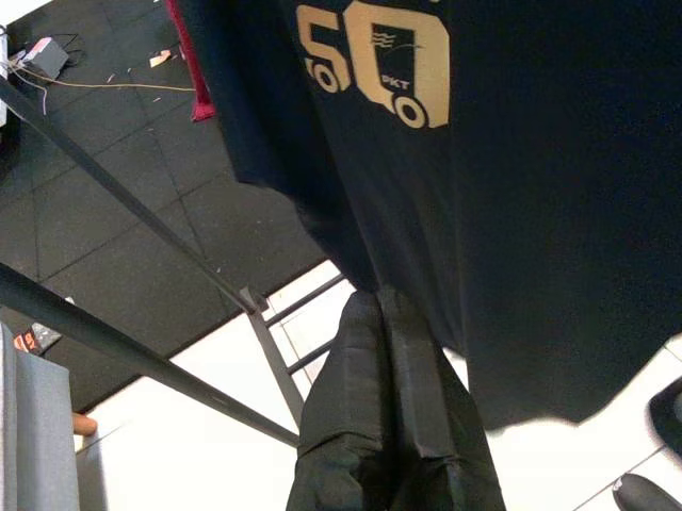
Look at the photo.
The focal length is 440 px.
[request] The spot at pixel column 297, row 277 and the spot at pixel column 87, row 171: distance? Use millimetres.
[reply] I'd say 532mm.
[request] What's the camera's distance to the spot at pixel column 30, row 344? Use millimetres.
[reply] Estimated at 1068mm.
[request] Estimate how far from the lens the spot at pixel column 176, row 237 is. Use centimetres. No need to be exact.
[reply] It's about 63cm away.
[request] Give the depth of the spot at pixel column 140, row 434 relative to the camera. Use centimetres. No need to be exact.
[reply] The depth is 89cm.
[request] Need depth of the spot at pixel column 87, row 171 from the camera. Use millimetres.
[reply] It's 520mm away.
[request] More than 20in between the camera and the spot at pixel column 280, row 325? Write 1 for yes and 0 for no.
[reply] 1
